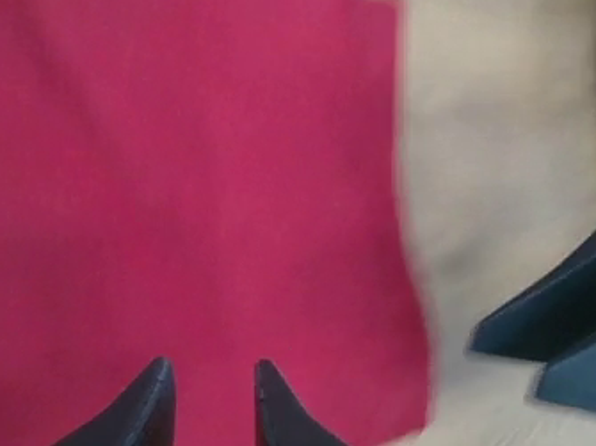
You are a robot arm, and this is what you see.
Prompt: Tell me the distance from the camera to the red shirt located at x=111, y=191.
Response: About 25.9 cm from the camera.

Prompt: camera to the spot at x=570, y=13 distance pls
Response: About 50.5 cm from the camera.

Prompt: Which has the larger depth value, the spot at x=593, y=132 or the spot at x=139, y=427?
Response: Probably the spot at x=593, y=132.

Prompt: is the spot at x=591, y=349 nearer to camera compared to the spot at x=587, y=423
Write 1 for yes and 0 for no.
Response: 1

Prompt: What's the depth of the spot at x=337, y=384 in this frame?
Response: Depth: 32.7 cm.

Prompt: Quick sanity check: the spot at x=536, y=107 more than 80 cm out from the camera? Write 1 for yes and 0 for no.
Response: 0

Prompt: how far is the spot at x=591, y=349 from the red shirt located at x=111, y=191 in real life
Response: About 17.4 cm apart.

